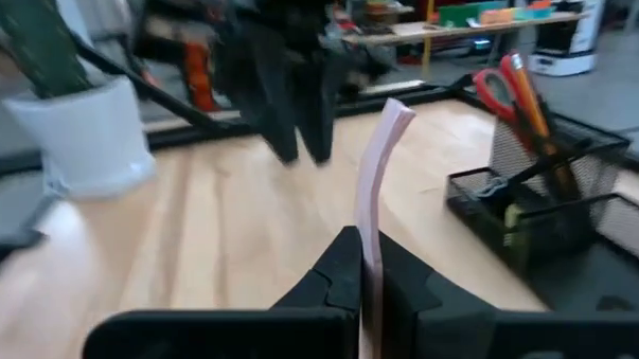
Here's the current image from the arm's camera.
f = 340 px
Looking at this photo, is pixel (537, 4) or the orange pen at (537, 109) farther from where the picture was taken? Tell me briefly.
The farther one is pixel (537, 4).
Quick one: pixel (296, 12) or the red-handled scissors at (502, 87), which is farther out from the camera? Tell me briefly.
The red-handled scissors at (502, 87) is farther.
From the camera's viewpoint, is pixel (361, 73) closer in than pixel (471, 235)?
Yes.
